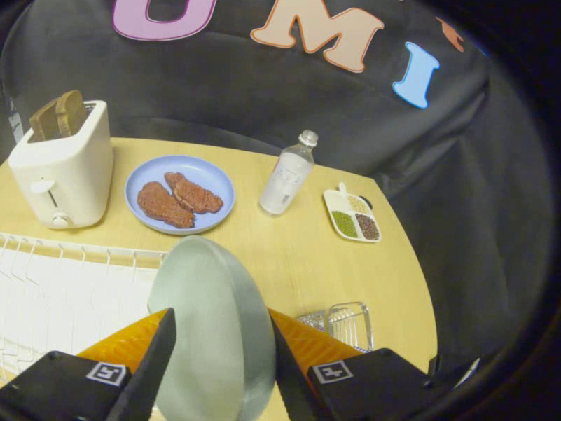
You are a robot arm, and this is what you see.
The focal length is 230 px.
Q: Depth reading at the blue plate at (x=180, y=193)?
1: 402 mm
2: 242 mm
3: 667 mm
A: 1
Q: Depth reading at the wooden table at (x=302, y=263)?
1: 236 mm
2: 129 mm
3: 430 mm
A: 3
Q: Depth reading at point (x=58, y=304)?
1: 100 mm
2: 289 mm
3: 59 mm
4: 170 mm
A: 4
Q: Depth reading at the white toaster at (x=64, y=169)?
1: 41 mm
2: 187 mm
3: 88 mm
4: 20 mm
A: 2
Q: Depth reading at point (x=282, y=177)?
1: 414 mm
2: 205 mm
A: 1
